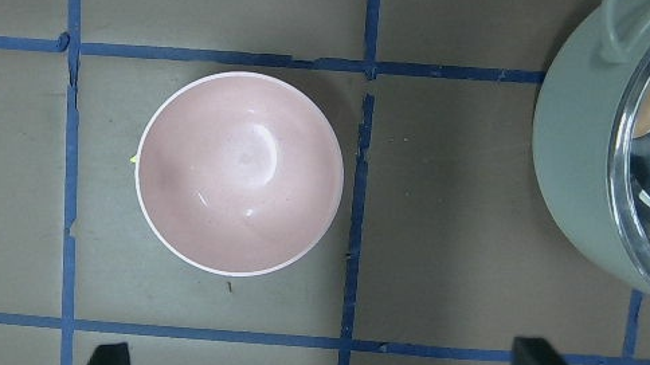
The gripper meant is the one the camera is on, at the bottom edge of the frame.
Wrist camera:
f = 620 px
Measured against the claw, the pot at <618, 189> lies right.
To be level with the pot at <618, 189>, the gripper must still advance 21.6 cm.
